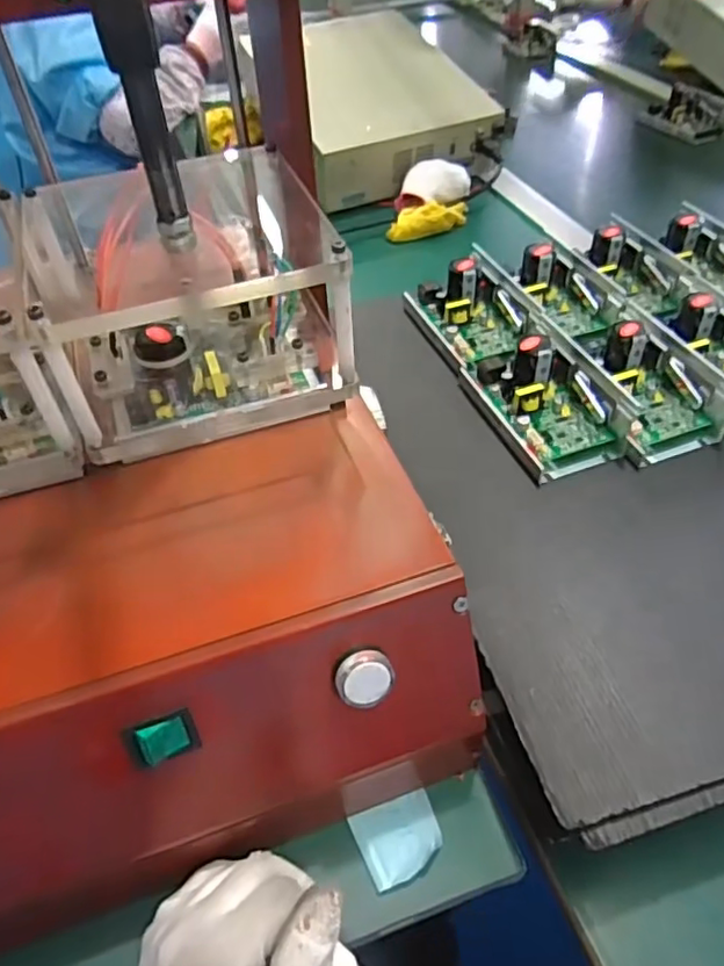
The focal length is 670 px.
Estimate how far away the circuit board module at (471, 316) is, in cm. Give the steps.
Edges: (448, 268), (516, 350)
Physical span ≈ 9.7 cm
Span in pixels = √((516 - 448)² + (350 - 268)²) = 107 px
Distance = focal length · physical span / span in pixels = 670 · 9.7 / 107 = 60.7 cm
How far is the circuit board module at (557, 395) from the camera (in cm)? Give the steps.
Edges: (521, 332), (620, 457)
Physical span ≈ 12.4 cm
Span in pixels = √((620 - 521)² + (457 - 332)²) = 159 px
Distance = focal length · physical span / span in pixels = 670 · 12.4 / 159 = 52.3 cm
